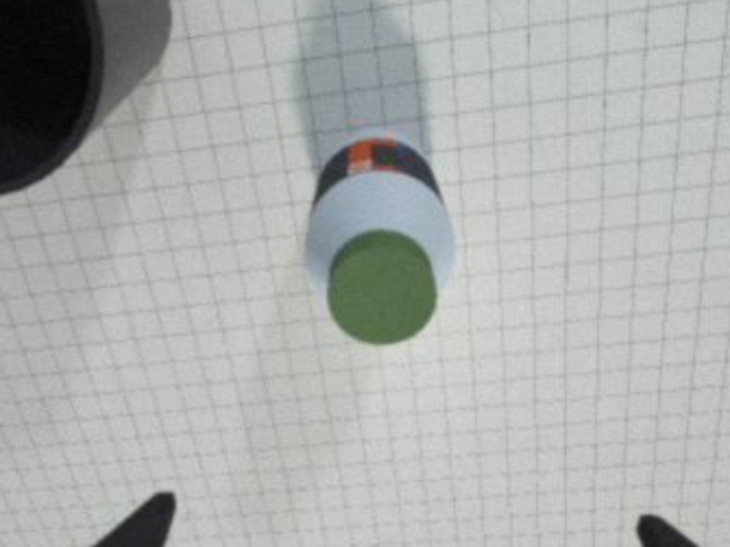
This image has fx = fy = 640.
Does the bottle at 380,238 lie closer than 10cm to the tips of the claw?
yes
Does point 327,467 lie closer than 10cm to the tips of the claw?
no
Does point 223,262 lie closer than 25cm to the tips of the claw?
yes
